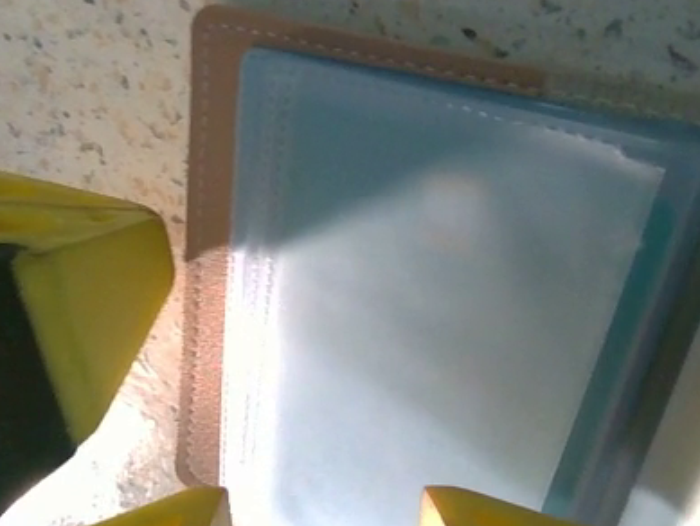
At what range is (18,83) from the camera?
153 millimetres

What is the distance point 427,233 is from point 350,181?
1.6cm

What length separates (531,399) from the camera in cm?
9.6

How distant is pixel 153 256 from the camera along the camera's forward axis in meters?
0.13

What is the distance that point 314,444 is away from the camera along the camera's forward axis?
0.13 metres

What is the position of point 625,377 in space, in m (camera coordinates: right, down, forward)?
(0.035, 0.014, 0.090)

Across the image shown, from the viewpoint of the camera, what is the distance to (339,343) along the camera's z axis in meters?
0.11

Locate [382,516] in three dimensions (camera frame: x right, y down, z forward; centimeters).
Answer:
(0.5, 4.2, 11.8)

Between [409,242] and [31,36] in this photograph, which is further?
[31,36]

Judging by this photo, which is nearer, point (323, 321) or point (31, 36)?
point (323, 321)

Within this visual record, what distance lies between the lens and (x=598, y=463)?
0.10 metres

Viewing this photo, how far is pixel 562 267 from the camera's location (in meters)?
0.09

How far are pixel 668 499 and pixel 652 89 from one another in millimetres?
62

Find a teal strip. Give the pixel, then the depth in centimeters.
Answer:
(609,373), 9.0 centimeters

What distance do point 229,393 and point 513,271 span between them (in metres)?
0.08

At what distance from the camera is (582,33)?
9.4 cm

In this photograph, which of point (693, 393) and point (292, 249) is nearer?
point (693, 393)

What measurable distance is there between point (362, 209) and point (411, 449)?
38 millimetres
